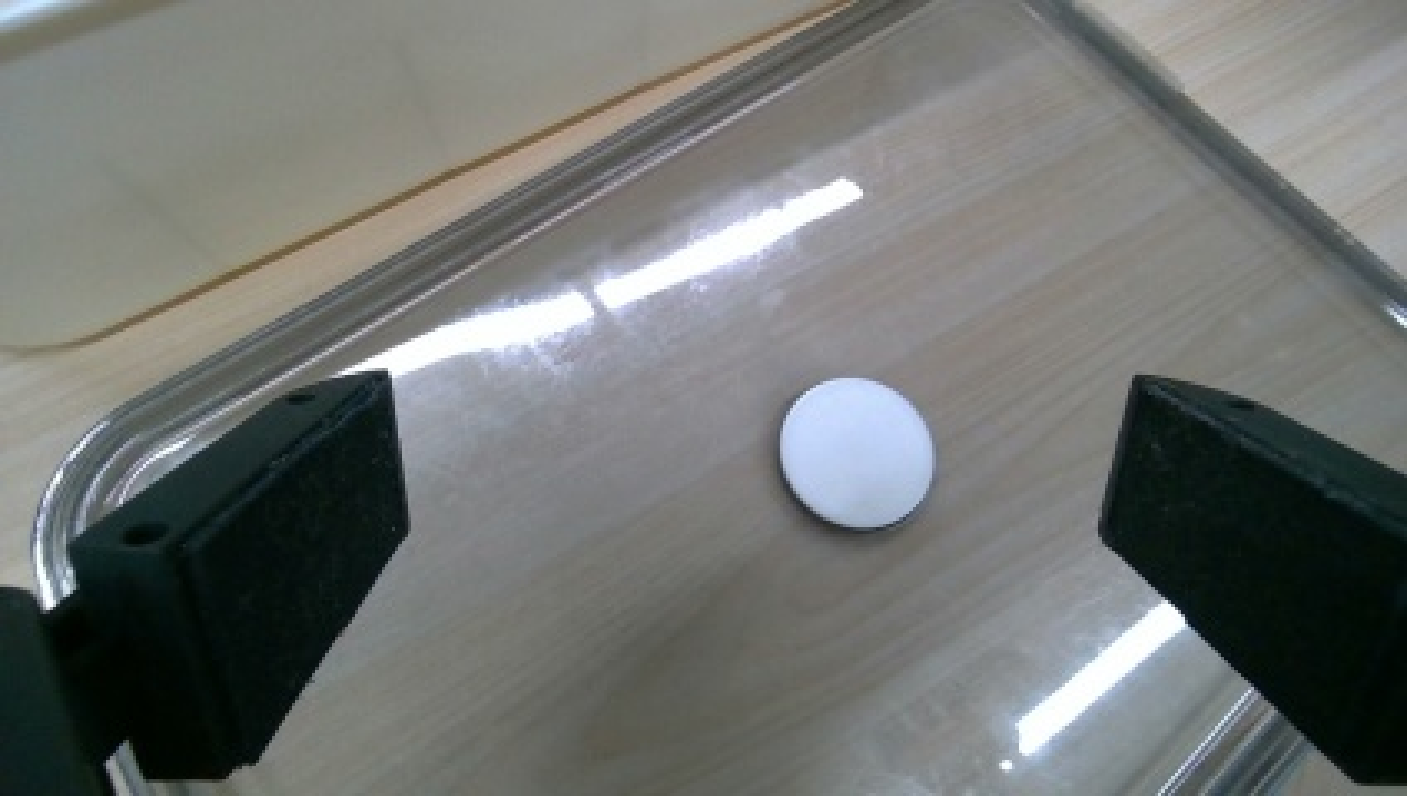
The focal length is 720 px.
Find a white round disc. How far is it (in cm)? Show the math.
Location: (857, 439)
Endpoints: (781, 454), (934, 454)
Apparent span = 934 − 781 = 153 px
True span ≈ 3.5 cm
Depth = focal length × true span / apparent span = 720 × 3.5 / 153 = 16.5 cm
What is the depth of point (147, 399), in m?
0.16
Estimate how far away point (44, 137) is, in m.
0.12
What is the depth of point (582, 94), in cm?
18.6
